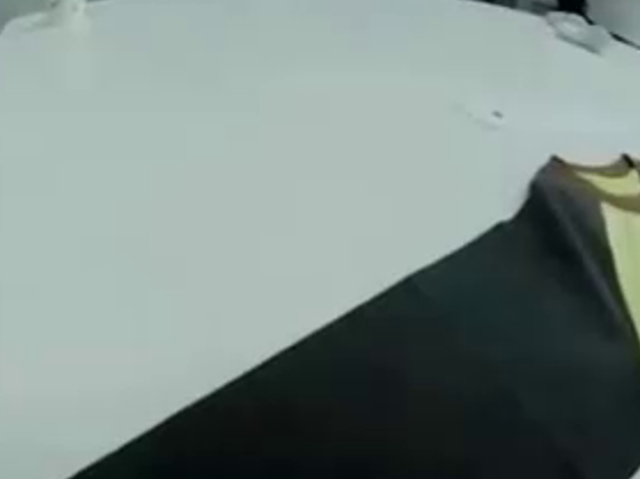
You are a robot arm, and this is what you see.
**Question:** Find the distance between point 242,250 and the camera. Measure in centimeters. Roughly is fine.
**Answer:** 23 centimeters

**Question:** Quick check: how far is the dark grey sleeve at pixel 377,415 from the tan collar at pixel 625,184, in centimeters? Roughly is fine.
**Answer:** 33 centimeters

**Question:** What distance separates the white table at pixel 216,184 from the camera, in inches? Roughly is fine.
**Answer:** 11 inches

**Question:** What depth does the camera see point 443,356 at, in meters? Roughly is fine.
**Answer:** 0.20 meters

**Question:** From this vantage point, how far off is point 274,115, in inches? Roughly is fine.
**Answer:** 14 inches

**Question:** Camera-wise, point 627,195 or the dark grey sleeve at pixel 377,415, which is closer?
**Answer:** the dark grey sleeve at pixel 377,415

